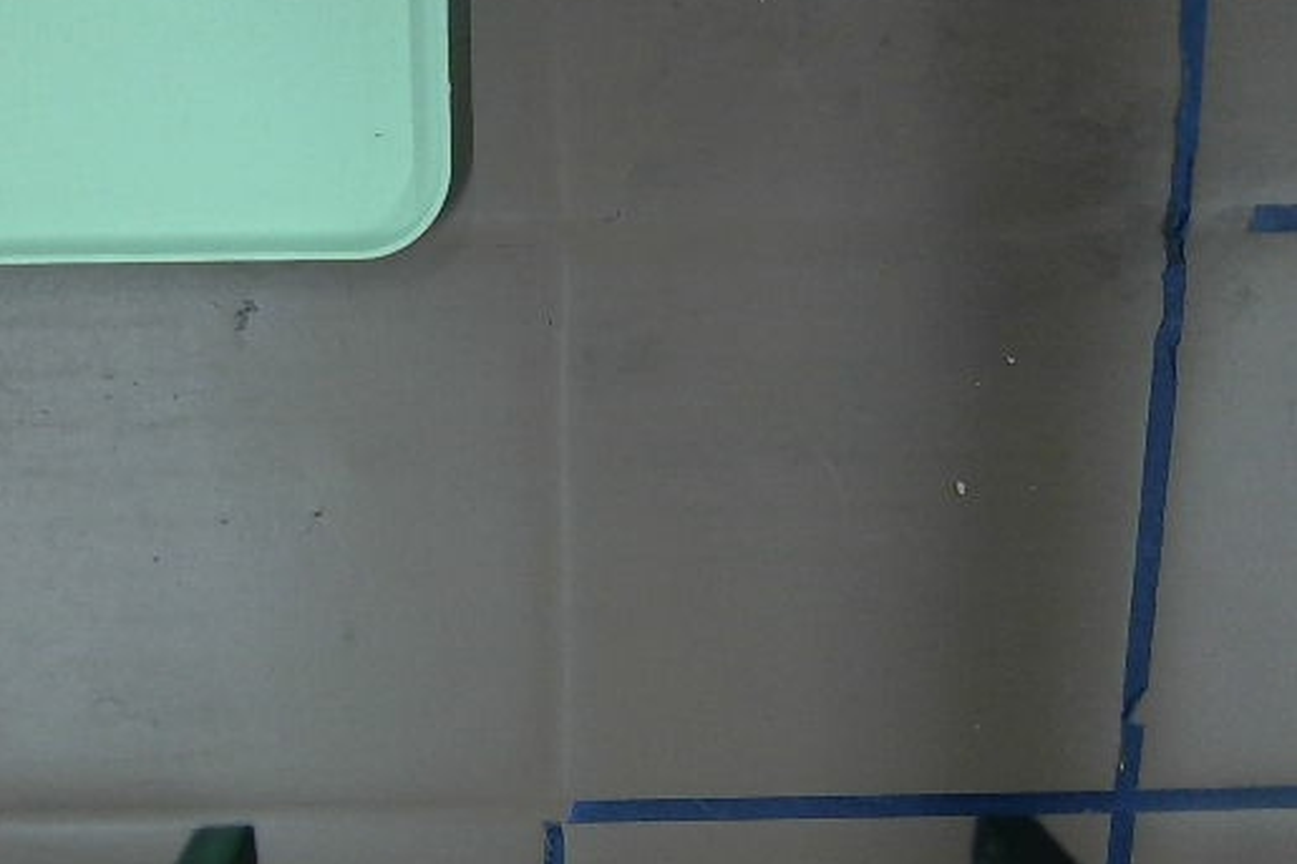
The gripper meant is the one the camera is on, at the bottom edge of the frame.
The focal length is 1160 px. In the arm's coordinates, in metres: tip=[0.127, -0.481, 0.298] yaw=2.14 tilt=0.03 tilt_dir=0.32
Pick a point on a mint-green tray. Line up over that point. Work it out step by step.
Mint-green tray: at (8, 41)
Going straight down, the gripper lands at: (561, 478)
Error right in the picture ≈ -0.199 m
Error up in the picture ≈ 0.165 m
Picture right, in the arm's axes = (cos(yaw), sin(yaw)) = (cos(2.14), sin(2.14)) = (-0.539, 0.842)
Picture up, in the arm's axes = (-sin(yaw), cos(yaw)) = (-0.842, -0.539)
Move = error right × picture right + error up × picture up = -0.199 × (-0.539, 0.842) + 0.165 × (-0.842, -0.539) = (-0.032, -0.256) m
Goal = tip + move = (0.127, -0.481) + (-0.032, -0.256) = (0.095, -0.737) m
Distance to move = √((-0.032)² + (-0.256)²) = 0.258 m
Already lined up (within 0.02 m)? 0.258 ≥ 0.02, so no
